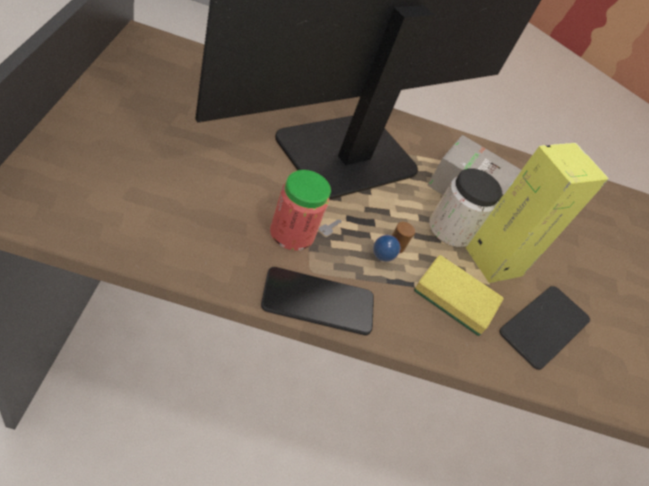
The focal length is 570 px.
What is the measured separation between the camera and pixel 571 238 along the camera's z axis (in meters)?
1.004

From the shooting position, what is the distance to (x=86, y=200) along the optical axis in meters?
0.772

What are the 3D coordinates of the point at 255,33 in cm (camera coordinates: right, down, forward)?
(-8.2, -25.1, 67.6)

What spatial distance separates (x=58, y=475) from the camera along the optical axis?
3.689ft

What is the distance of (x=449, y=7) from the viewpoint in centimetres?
82.8

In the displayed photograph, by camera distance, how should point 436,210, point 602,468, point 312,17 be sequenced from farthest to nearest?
point 602,468 → point 436,210 → point 312,17

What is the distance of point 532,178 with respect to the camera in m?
0.772

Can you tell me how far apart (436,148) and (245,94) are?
1.497 ft

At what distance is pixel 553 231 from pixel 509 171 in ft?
0.610

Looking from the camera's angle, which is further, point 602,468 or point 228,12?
point 602,468

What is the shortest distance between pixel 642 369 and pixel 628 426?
4.44 inches

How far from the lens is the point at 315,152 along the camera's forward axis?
0.951 metres

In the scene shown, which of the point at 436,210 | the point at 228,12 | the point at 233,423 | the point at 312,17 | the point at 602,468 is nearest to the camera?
the point at 228,12

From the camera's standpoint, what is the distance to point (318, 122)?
1008 mm

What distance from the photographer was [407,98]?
7.754ft

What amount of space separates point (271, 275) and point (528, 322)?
384mm

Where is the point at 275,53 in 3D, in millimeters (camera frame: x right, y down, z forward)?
(-62, -241, 716)

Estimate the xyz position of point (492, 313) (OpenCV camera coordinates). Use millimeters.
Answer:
(237, 100, 806)

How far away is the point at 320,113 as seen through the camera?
104.4 centimetres

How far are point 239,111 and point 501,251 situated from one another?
1.406 ft

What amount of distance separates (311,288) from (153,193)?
0.268 m
